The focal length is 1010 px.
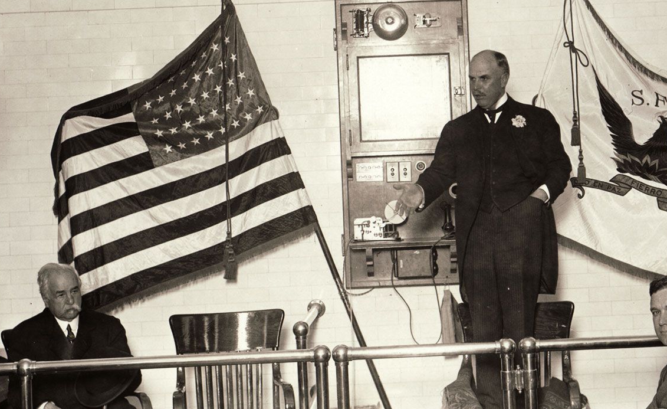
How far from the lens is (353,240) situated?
6.34 metres

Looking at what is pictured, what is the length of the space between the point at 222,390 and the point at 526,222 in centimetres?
176

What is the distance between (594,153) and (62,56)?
11.0 feet

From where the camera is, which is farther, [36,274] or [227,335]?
[36,274]

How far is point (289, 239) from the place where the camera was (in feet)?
21.0

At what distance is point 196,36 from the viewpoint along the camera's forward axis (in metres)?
6.43

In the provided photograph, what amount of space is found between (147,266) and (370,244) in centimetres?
133

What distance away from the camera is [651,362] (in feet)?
20.6

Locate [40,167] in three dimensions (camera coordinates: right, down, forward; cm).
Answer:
(-182, -23, 649)

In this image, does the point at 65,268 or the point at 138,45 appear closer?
the point at 65,268

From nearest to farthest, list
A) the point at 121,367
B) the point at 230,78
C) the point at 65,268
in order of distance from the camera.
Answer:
the point at 121,367 → the point at 65,268 → the point at 230,78

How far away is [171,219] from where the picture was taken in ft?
19.7

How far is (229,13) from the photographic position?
6306 mm

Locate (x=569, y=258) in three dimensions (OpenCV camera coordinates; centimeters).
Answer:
(148, 34, 629)

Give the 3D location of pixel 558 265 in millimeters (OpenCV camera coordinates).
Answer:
(1254, 340, 5593)

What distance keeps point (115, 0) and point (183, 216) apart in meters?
1.51

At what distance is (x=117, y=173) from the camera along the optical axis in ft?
19.7

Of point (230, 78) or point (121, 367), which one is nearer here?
point (121, 367)

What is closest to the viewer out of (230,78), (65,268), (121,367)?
(121,367)

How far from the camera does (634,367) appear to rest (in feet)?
20.6

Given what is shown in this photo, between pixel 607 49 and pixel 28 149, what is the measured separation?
12.0ft

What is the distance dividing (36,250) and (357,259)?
2.00 m

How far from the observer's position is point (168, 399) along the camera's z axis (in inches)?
252
